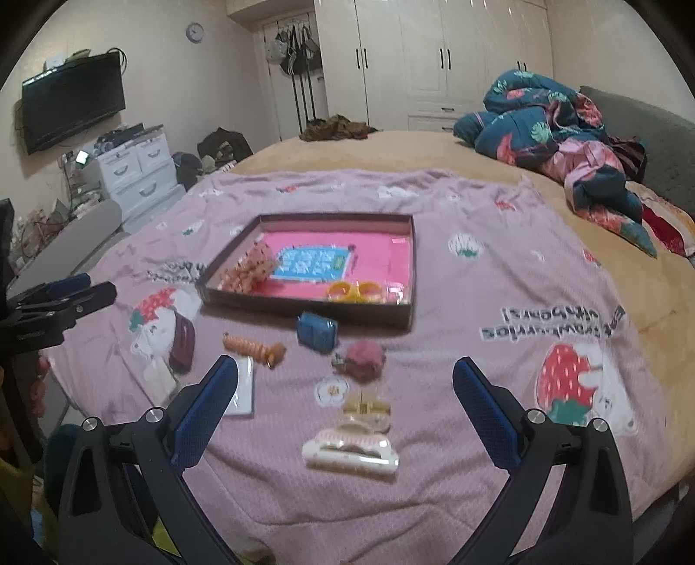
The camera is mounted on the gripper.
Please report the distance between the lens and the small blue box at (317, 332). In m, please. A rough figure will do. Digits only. 0.28
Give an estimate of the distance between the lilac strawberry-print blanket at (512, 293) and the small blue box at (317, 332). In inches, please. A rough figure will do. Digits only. 10
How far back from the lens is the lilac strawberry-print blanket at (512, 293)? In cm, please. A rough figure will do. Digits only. 31
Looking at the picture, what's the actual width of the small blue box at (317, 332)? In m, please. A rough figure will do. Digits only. 0.05
